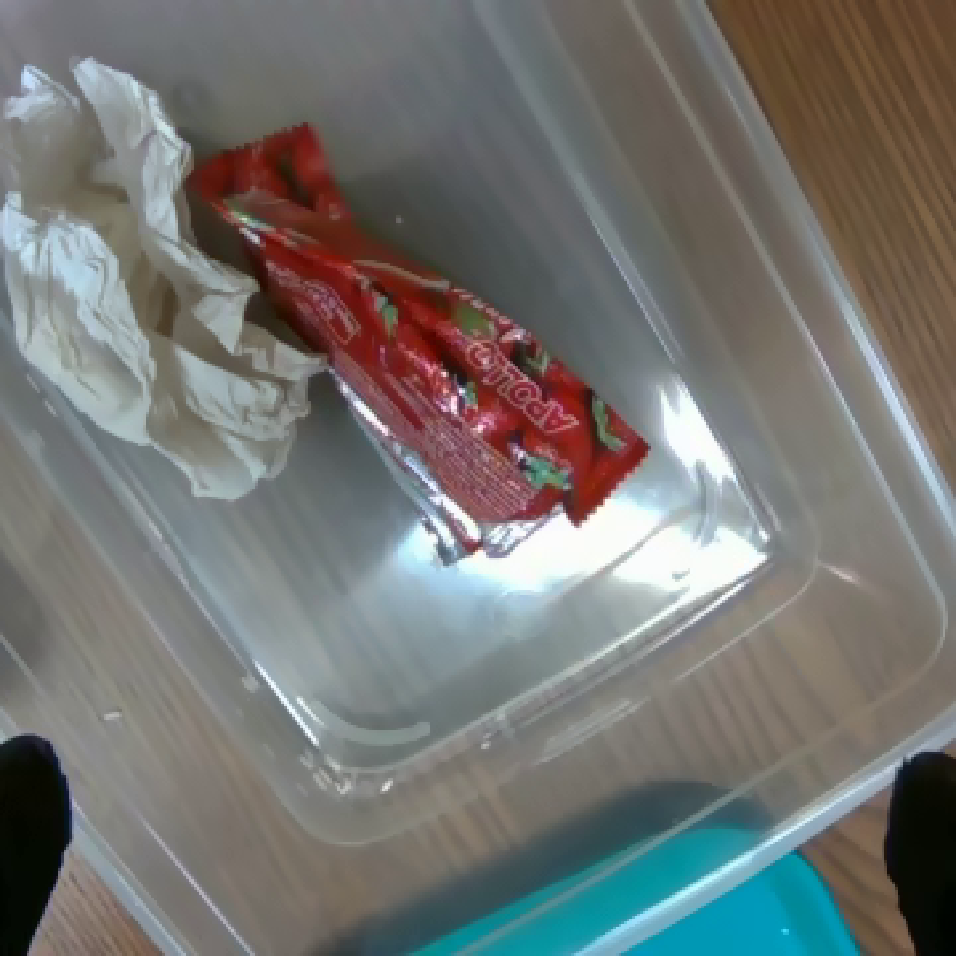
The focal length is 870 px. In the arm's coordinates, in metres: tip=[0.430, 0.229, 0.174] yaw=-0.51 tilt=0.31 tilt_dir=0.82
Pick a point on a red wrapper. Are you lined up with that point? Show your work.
Red wrapper: at (511, 450)
Going straight down, the gripper lands at: (438, 515)
Offset right in the picture ≈ 0.019 m
Offset up in the picture ≈ 0.021 m
Picture right, in the arm's axes = (cos(yaw), sin(yaw)) = (cos(-0.51), sin(-0.51)) = (0.873, -0.488)
Picture up, in the arm's axes = (-sin(yaw), cos(yaw)) = (0.488, 0.873)
Move = offset right * picture right + offset up * picture up = 0.019 * (0.873, -0.488) + 0.021 * (0.488, 0.873) = (0.027, 0.009) m
New position = tip + move = (0.430, 0.229) + (0.027, 0.009) = (0.457, 0.238) m
Distance to move = sqrt(0.027^2 + 0.009^2) = 0.028 m
Lined up (within 0.02 m)? 0.028 >= 0.02, so no
